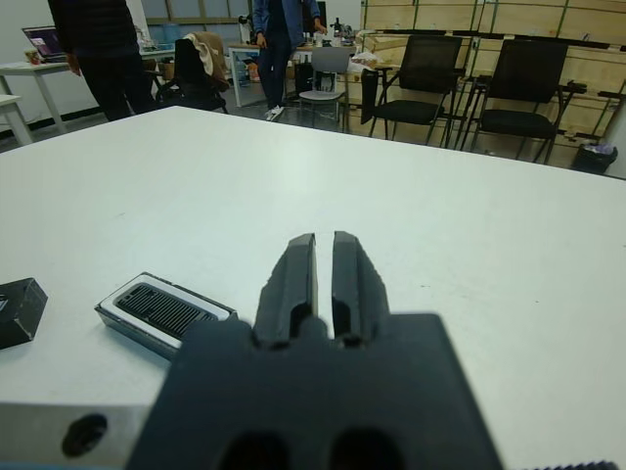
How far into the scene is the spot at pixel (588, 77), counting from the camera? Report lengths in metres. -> From the lens, the spot at pixel (588, 77) is about 1.966 metres away.
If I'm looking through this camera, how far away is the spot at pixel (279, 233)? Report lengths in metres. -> Relative to the camera, the spot at pixel (279, 233) sits at a depth of 0.353 metres.
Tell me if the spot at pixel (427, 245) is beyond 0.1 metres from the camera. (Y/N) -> Y
